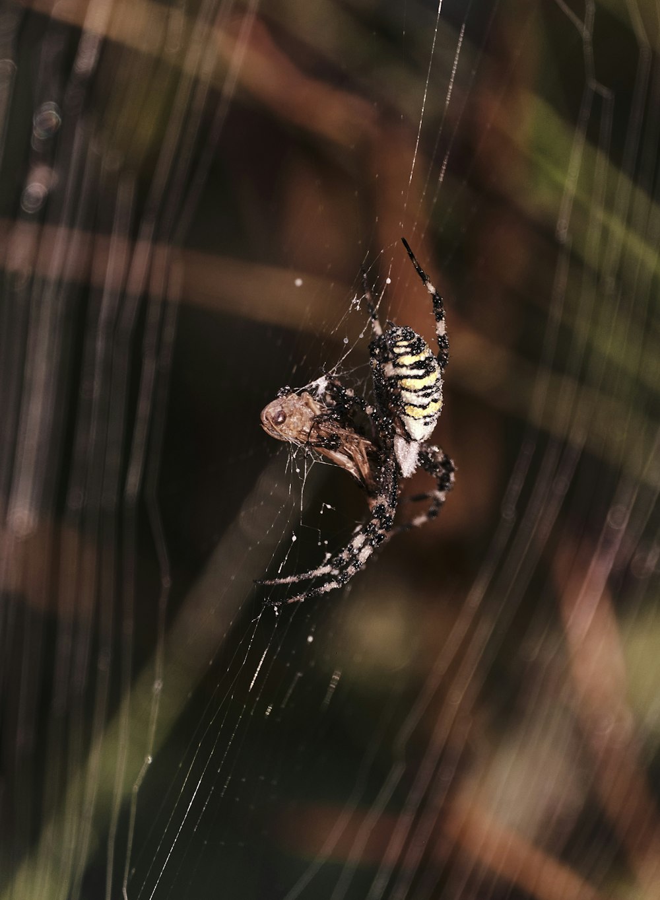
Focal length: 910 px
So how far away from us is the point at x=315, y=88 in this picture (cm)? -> 12.7 centimeters.
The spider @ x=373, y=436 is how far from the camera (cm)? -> 9.5 centimeters.
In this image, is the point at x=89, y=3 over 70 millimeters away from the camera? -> Yes.
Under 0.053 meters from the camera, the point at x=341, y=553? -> No.
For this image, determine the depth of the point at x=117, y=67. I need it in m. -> 0.119 meters.
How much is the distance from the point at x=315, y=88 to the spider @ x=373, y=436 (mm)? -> 59 millimeters.
